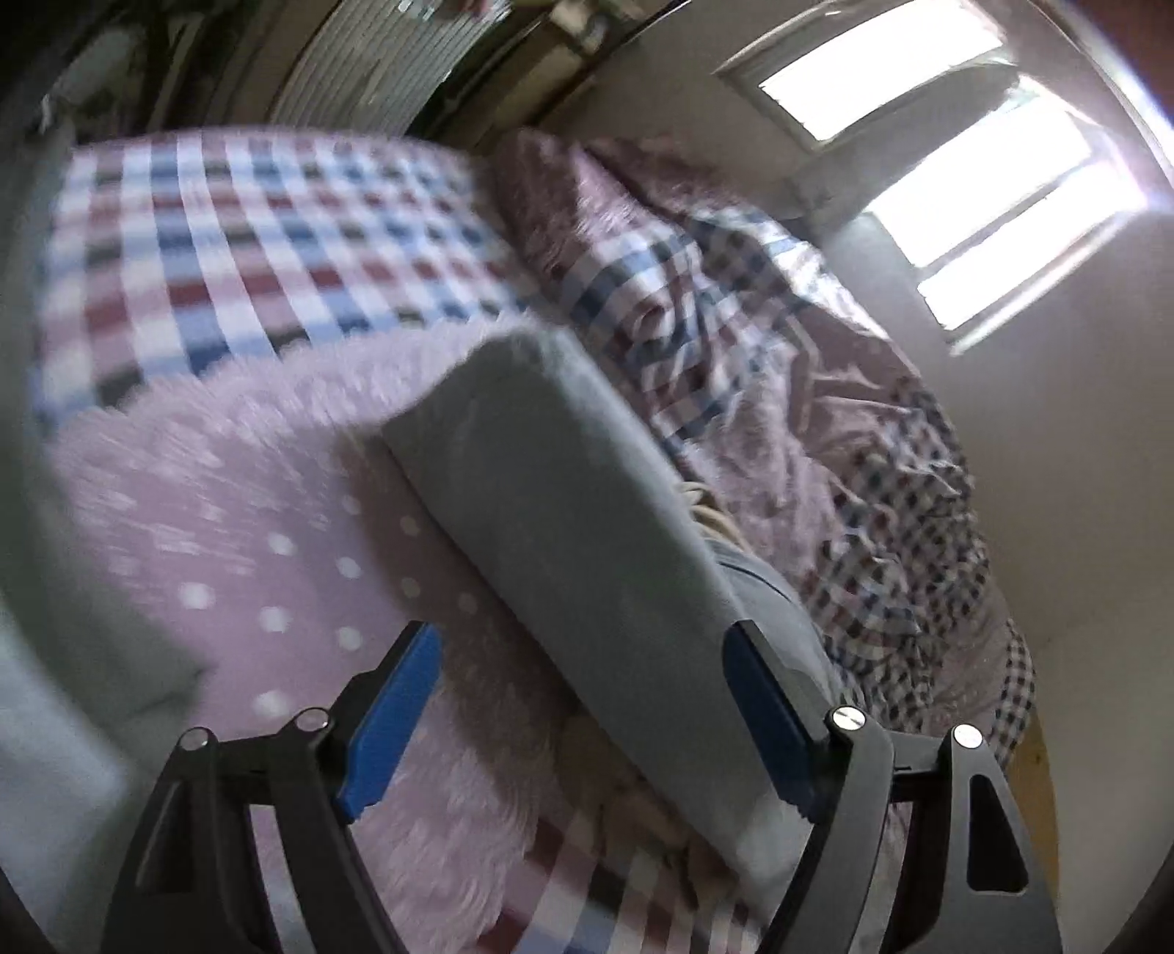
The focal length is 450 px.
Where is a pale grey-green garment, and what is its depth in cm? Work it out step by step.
Pixel: (523, 452)
Edge pixels: (567, 678), (714, 554)
Span in pixels = sqrt((714 - 567)**2 + (678 - 554)**2) = 192 px
True span ~ 7.8 cm
Depth = focal length * true span / span in pixels = 450 * 7.8 / 192 = 18.3 cm
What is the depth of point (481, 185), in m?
0.451
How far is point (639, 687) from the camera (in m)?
0.164
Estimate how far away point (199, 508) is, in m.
0.117
